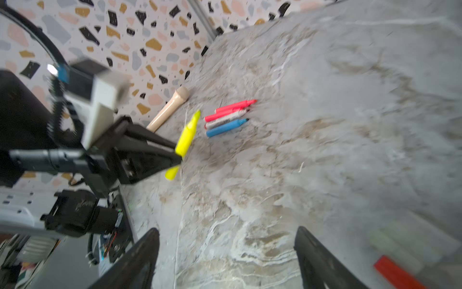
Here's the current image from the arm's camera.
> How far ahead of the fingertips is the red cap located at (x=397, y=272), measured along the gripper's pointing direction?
Approximately 0.8 inches.
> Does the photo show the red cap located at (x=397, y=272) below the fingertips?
Yes.
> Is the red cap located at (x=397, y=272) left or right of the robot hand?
I'm going with right.
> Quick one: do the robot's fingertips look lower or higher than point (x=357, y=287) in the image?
The robot's fingertips are higher in the image.
